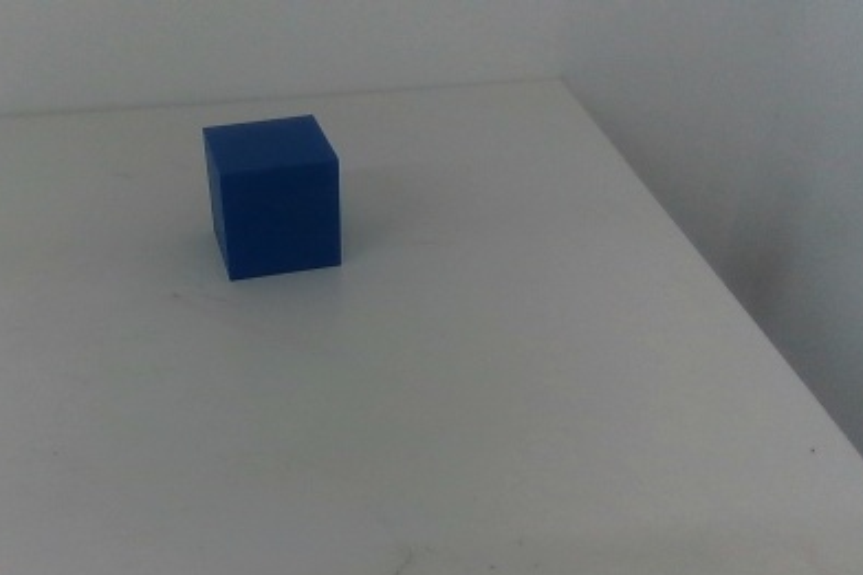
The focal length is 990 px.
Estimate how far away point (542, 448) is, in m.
0.345
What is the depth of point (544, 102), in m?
0.603
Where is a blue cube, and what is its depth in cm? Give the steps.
Pixel: (276, 183)
Edges: (267, 122), (284, 271)
Span in the image = sqrt((284 - 267)^2 + (271 - 122)^2) = 150 px
Real span ≈ 6.7 cm
Depth = focal length * real span / span in the image = 990 * 6.7 / 150 = 44.2 cm
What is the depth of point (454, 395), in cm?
37.2
